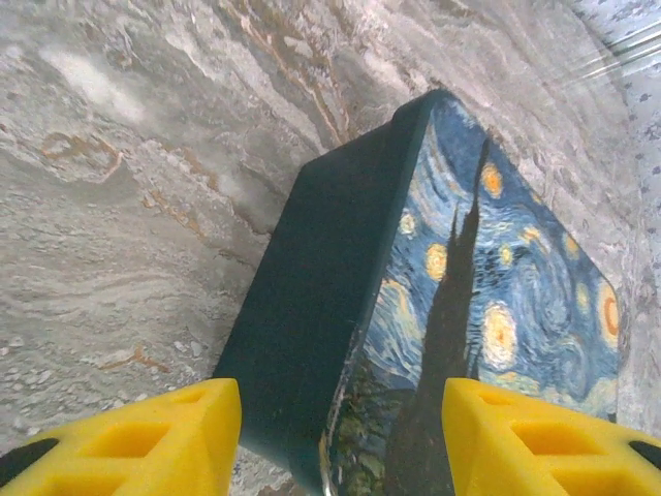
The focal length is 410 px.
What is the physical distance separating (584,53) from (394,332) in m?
0.55

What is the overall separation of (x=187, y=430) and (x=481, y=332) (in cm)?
9.6

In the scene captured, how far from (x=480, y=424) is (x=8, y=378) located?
0.406 ft

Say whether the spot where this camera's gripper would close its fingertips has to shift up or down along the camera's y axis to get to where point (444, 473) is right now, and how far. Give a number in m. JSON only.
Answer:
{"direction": "down", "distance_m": 0.026}

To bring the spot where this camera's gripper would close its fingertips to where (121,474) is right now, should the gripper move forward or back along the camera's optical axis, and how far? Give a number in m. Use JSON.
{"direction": "back", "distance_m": 0.036}

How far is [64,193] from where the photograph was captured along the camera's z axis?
0.13 m

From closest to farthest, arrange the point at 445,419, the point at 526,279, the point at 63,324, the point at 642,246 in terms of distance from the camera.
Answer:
the point at 445,419
the point at 63,324
the point at 526,279
the point at 642,246

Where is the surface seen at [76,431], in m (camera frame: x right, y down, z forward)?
(-0.043, 0.030, 0.067)

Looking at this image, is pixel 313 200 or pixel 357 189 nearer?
pixel 357 189

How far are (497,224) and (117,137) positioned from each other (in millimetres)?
136

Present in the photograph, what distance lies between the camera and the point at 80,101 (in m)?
0.13

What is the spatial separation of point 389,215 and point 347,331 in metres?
0.03

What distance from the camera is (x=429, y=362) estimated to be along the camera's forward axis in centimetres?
11.2

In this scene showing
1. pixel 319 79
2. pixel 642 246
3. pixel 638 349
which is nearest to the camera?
pixel 319 79

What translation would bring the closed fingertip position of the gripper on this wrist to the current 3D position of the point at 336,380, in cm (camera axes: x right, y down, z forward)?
(-0.1, -0.5, 0.0)

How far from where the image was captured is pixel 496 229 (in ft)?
0.47

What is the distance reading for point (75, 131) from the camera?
0.428 feet

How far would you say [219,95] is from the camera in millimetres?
165

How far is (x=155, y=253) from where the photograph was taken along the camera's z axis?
0.14 metres

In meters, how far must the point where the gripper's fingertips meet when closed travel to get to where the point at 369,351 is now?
0.01

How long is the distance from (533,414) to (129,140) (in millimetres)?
144

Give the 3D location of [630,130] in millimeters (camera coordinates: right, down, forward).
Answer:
(466, -186, 632)

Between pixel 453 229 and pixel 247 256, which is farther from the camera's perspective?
pixel 247 256

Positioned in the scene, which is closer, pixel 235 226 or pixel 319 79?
pixel 235 226

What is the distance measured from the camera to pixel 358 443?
3.64 inches

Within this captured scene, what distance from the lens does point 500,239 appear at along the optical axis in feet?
0.47

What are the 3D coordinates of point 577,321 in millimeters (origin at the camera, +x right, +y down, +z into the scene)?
(108, 33, 179)
